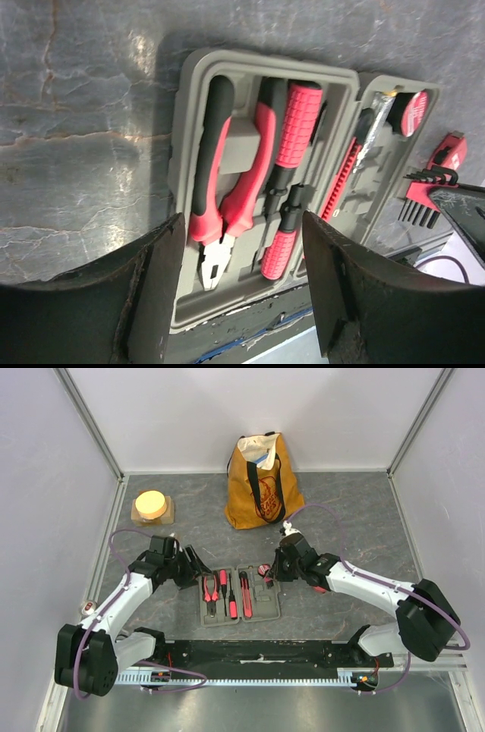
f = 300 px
Question: How far left/right must the TCP travel to sit in line with the red box cutter at <451, 147>? Tell me briefly.
Answer: About 27.4 cm right, I think.

Question: Along the approach vector, what's the offset from the TCP to the red box cutter at <451, 147>? Tell me briefly.
Answer: 20.5 cm or so.

